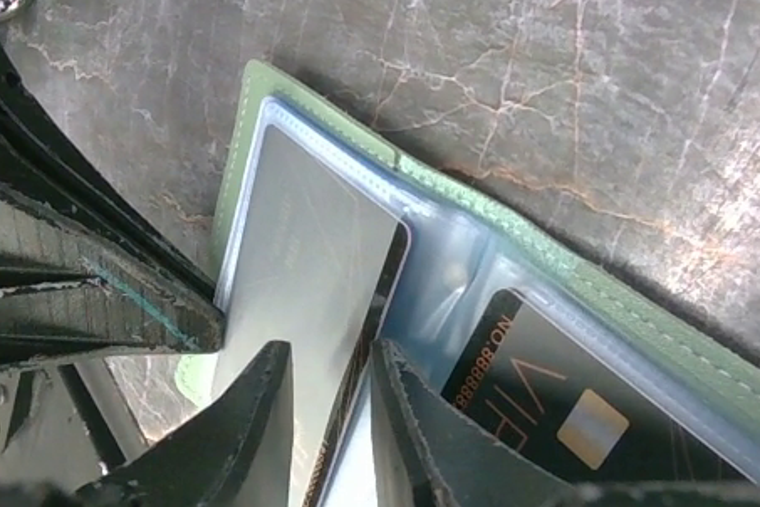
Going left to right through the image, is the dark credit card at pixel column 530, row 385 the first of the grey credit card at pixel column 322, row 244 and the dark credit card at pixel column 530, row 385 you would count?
no

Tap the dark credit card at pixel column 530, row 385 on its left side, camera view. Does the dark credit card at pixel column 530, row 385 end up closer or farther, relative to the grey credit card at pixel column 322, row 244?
farther

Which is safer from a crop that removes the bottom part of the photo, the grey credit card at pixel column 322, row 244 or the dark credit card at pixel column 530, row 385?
the grey credit card

